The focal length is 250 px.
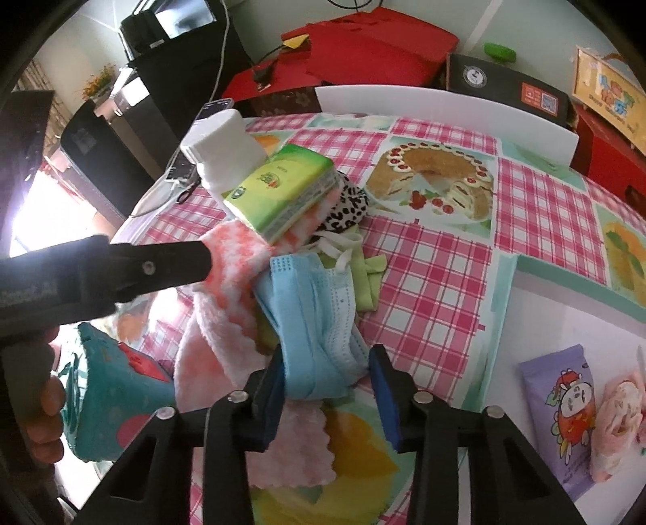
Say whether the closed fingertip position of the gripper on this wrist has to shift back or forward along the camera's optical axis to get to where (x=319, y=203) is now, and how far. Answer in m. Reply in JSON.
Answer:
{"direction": "forward", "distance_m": 0.021}

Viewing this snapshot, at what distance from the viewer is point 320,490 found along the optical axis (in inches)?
4.01

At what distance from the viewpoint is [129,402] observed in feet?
0.317

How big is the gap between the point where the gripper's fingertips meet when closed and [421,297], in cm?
6.6

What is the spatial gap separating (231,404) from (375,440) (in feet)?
0.266

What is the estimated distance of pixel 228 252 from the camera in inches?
5.61

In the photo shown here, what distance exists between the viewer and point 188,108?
411mm

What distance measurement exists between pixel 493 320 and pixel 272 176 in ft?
0.527

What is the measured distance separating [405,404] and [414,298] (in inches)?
3.27

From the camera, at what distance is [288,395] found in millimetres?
106

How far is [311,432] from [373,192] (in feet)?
0.601

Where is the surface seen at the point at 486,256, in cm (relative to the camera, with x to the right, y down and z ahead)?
(11.0, -1.9, 14.5)

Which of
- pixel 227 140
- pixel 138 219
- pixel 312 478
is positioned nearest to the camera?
pixel 312 478

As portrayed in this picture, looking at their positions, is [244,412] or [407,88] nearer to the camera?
[244,412]

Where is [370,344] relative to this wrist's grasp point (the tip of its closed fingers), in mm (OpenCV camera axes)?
(24, -2, 10)

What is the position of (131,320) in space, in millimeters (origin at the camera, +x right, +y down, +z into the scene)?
(-206, 38, 199)

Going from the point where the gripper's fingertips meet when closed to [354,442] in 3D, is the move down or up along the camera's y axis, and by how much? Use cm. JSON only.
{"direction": "down", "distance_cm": 4.7}

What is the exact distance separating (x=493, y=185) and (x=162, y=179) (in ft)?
1.564

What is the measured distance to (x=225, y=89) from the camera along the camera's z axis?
0.430m

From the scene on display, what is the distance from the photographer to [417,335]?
0.134 metres

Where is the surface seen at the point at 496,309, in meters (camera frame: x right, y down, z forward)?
(0.104, 0.015, 0.127)

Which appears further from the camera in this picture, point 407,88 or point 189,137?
point 407,88

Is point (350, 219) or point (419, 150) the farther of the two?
point (419, 150)

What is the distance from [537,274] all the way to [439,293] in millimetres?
66

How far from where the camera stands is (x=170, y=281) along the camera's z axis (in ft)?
0.268

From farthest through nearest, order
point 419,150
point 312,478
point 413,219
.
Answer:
point 419,150, point 413,219, point 312,478

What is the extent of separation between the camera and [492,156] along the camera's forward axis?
18.4 centimetres
